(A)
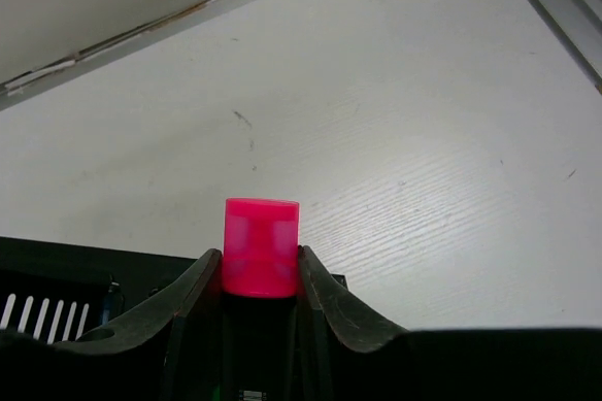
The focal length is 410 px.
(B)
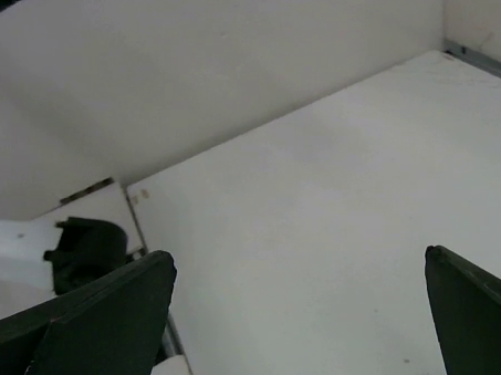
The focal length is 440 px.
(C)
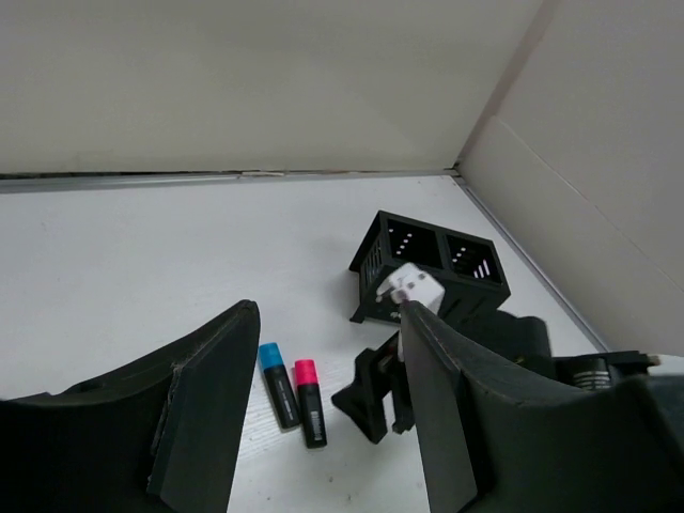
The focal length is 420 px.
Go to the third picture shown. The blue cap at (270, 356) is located 15 inches from the end effector's fingertips.
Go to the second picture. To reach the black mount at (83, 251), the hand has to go left.
